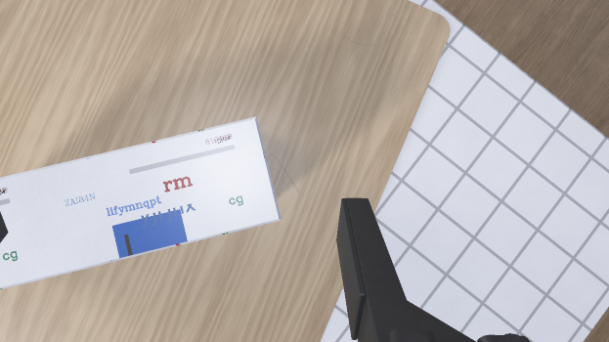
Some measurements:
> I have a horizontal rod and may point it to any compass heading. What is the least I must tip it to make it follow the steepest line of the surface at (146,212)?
0°
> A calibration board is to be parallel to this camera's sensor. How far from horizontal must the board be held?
6°
